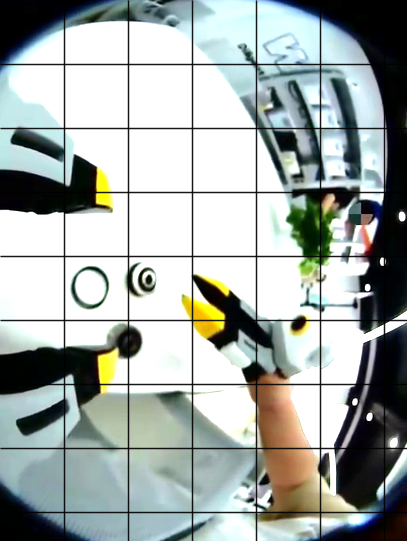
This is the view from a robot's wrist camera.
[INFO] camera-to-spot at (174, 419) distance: 0.23 meters.
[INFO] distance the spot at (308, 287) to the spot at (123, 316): 2.15 meters.
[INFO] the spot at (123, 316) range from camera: 0.21 meters.
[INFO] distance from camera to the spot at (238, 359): 0.17 meters.
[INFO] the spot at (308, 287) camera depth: 1.88 meters.
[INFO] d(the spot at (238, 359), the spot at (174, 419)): 0.19 meters.
